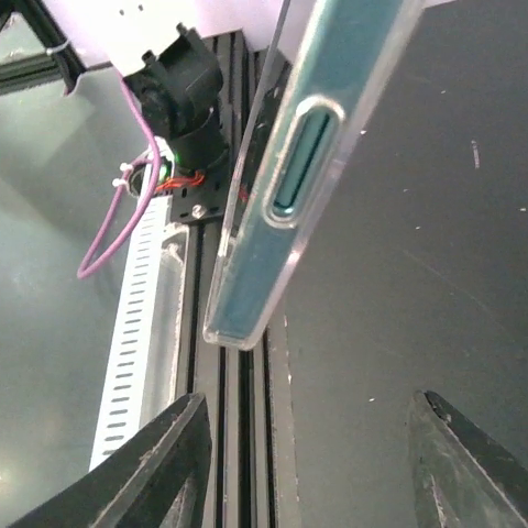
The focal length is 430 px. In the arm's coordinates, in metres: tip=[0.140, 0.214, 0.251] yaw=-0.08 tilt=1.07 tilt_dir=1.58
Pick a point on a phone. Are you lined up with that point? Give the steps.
Phone: pixel (336, 50)
Going straight down, the gripper lands at: (365, 515)
Gap right in the image ≈ 0.014 m (measured parallel to the ground, though from here the point appears left of the landing spot)
Gap up in the image ≈ 0.020 m
Image right, in the arm's axes = (cos(yaw), sin(yaw)) = (cos(-0.08), sin(-0.08)) = (0.997, -0.080)
Image up, in the arm's axes = (-sin(yaw), cos(yaw)) = (0.080, 0.997)
Move = gap right × image right + gap up × image up = 0.014 × (0.997, -0.080) + 0.020 × (0.080, 0.997) = (0.016, 0.019) m
Target = tip + move = (0.140, 0.214) + (0.016, 0.019) = (0.156, 0.233) m
Distance to move = √(0.016² + 0.019²) = 0.025 m
Lined up (within 0.02 m)? 0.025 ≥ 0.02, so no
